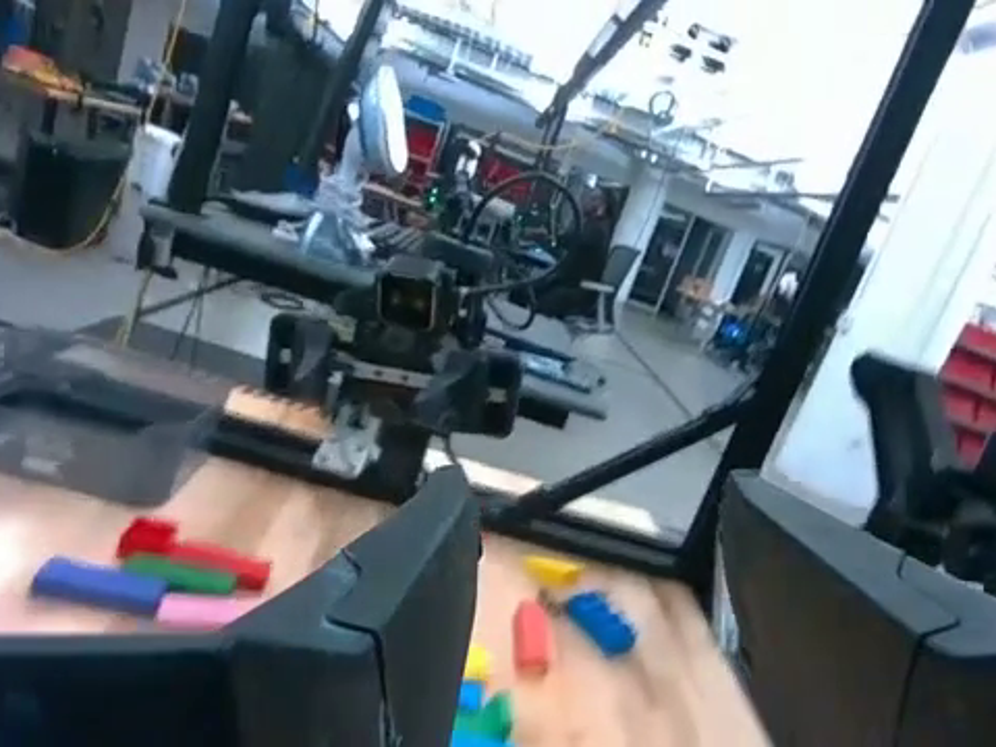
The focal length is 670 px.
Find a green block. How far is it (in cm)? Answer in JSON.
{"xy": [187, 579], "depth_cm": 47.9}
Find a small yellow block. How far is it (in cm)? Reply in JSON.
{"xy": [557, 571], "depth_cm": 68.4}
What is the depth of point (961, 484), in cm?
78.9
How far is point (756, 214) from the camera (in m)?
4.832
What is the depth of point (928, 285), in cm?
380.2
